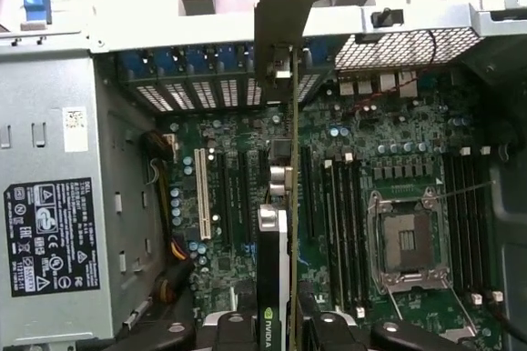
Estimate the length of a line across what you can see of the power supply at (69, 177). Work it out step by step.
Actual span ≈ 17.4 cm
Edge pixels: (59, 36), (82, 339)
Span in pixels = √((82 - 59)² + (339 - 36)²) = 304 px
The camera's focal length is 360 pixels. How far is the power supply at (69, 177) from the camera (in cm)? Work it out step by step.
Depth = focal length × actual span / span in pixels = 360 × 17.4 / 304 = 20.6 cm
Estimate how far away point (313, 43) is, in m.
0.23
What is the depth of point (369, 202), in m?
0.36
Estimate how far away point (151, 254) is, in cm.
30.2
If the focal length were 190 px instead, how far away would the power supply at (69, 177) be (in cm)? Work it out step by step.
Depth = focal length × actual span / span in pixels = 190 × 17.4 / 304 = 10.9 cm
